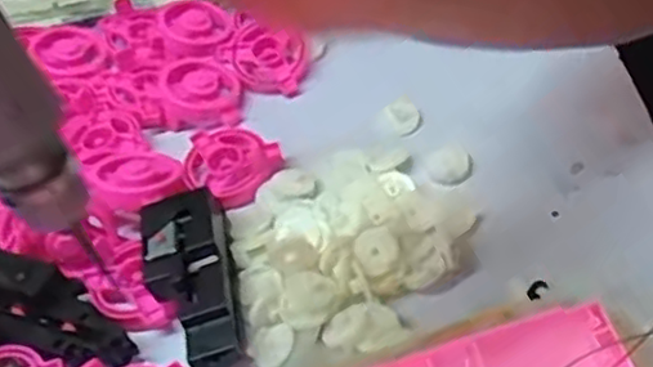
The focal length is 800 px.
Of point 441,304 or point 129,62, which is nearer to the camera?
point 441,304

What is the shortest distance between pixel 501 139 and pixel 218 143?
0.163 meters

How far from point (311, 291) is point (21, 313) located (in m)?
0.146

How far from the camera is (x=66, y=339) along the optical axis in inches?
15.34

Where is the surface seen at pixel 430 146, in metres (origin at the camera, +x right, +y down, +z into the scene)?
(0.059, -0.021, 0.452)

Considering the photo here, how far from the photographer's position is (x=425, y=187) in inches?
16.73

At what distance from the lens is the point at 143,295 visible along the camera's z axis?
0.410 metres

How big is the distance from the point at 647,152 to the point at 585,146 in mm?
33

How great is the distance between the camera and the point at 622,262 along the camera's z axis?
0.375 m

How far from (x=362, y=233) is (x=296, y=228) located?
4.0 cm

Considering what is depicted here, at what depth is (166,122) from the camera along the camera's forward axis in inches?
19.57

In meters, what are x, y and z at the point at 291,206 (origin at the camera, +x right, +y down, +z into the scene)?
(-0.018, 0.012, 0.436)

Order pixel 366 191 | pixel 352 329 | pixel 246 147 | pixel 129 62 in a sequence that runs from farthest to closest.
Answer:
pixel 129 62, pixel 246 147, pixel 366 191, pixel 352 329

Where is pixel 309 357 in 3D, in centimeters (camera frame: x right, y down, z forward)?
(-0.7, 8.0, 37.2)

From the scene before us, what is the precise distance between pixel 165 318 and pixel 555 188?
0.211 m

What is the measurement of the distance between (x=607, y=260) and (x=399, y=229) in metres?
0.103

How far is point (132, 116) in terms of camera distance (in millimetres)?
501

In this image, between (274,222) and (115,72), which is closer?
(274,222)

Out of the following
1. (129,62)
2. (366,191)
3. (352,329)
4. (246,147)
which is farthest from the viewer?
(129,62)

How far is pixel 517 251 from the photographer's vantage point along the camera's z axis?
39.6cm

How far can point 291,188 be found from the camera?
44.4cm

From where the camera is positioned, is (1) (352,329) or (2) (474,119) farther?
(2) (474,119)

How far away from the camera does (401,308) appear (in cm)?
38.5
